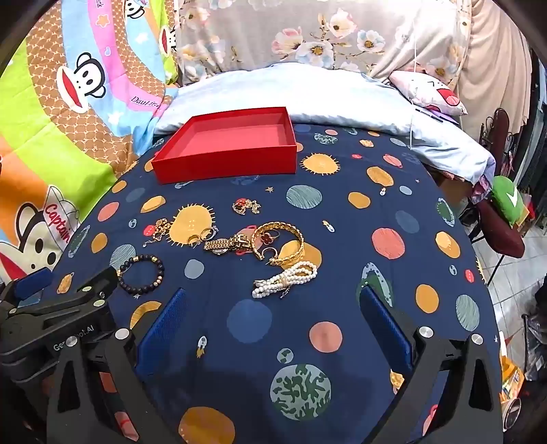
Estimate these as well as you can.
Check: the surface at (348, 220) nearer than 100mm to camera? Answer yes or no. no
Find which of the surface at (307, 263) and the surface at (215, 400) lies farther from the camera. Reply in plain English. The surface at (307, 263) is farther.
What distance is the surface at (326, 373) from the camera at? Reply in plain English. Depth: 144mm.
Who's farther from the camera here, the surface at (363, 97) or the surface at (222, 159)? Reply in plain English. It's the surface at (363, 97).
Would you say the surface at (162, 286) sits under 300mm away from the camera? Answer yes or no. yes
